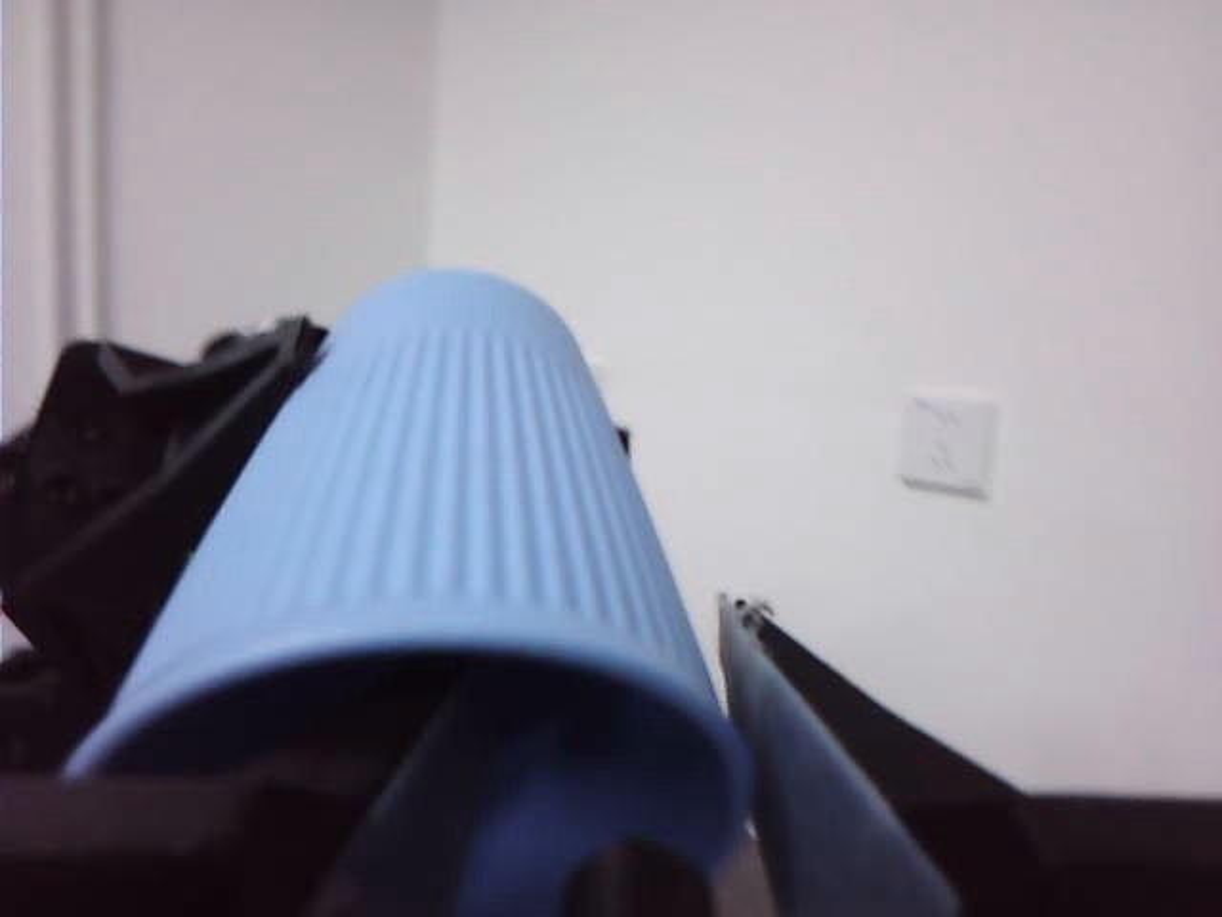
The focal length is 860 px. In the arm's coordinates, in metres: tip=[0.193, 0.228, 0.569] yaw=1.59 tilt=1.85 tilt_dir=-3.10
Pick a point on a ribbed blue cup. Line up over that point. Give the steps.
Ribbed blue cup: pixel (440, 497)
Going straight down, the gripper lands at: (633, 662)
Gap right in the image ≈ -0.025 m
Gap up in the image ≈ -0.027 m (measured parallel to the ground, though from here the point appears above the landing spot)
Image right, in the arm's axes = (cos(yaw), sin(yaw)) = (cos(1.59), sin(1.59)) = (-0.019, 1.000)
Image up, in the arm's axes = (-sin(yaw), cos(yaw)) = (-1.000, -0.019)
Move = gap right × image right + gap up × image up = -0.025 × (-0.019, 1.000) + (-0.027) × (-1.000, -0.019) = (0.027, -0.024) m
New position = tip + move = (0.193, 0.228) + (0.027, -0.024) = (0.220, 0.204) m
Distance to move = √(0.027² + (-0.024)²) = 0.036 m
Lined up already (within 0.02 m)? 0.036 ≥ 0.02, so no
